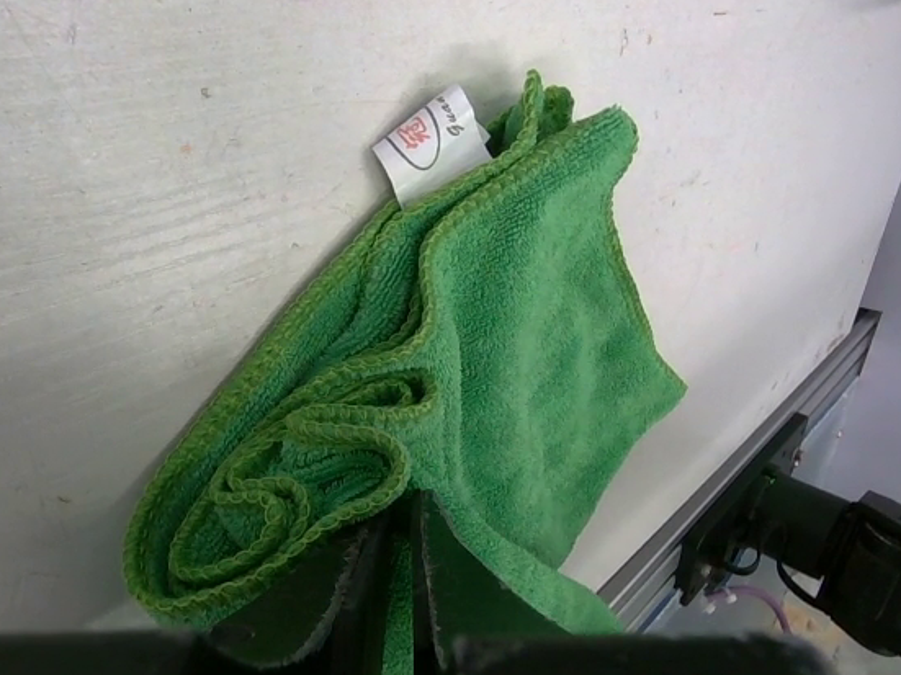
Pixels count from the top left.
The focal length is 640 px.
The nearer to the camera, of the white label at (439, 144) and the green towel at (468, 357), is the white label.
